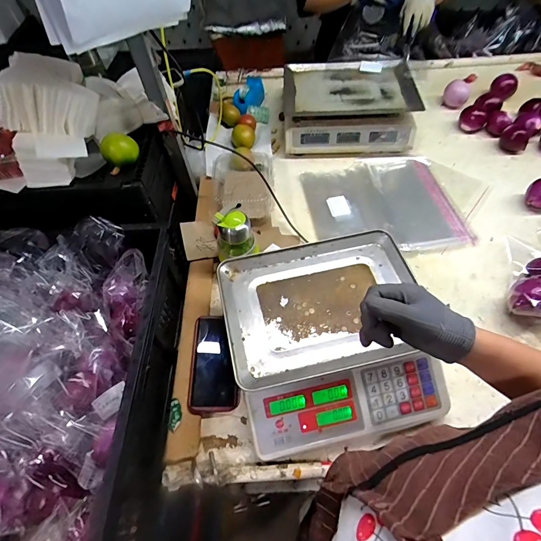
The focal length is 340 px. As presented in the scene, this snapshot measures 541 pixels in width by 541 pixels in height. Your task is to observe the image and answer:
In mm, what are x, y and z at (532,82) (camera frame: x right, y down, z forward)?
(791, -567, 1021)

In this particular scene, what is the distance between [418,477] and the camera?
0.219m

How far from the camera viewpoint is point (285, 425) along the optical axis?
51.2 cm

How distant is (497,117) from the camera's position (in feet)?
2.926

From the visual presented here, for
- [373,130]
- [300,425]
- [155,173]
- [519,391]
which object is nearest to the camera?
[519,391]

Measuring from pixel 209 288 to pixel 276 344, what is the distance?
22.6 centimetres

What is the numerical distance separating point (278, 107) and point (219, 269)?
29.80 inches

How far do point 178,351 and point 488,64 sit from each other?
1277mm

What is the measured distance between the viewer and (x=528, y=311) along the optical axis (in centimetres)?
59.1

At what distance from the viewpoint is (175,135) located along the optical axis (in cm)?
68.9

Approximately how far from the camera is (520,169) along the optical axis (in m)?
0.853

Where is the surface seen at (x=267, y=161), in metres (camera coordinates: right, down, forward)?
(-0.008, -0.275, 0.858)

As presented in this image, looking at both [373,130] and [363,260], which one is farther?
[373,130]

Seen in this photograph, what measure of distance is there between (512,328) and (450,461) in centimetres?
52.9

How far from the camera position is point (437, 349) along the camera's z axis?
0.352 m

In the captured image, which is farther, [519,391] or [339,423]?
[339,423]

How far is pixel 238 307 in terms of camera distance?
564 millimetres

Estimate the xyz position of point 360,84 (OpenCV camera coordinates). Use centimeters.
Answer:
(24.9, -51.9, 94.2)

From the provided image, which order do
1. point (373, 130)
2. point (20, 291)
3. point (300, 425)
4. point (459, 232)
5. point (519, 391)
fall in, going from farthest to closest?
point (373, 130), point (459, 232), point (20, 291), point (300, 425), point (519, 391)

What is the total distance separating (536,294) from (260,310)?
1.577 feet

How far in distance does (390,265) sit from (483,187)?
43.8 cm

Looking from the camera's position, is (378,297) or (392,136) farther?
(392,136)

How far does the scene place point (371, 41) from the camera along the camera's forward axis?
1.075 metres
